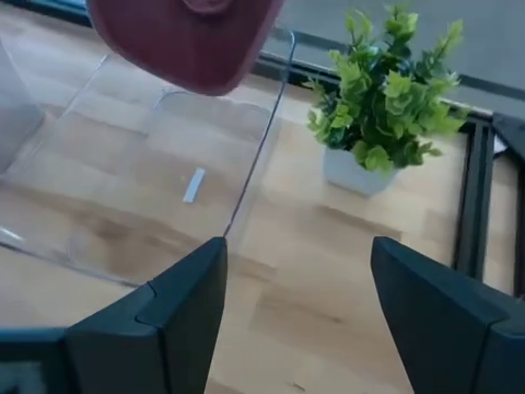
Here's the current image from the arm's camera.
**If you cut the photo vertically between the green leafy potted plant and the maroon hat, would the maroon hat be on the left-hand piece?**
yes

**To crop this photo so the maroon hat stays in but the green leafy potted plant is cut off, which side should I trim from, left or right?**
right

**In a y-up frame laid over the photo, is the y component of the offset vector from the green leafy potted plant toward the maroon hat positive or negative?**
positive

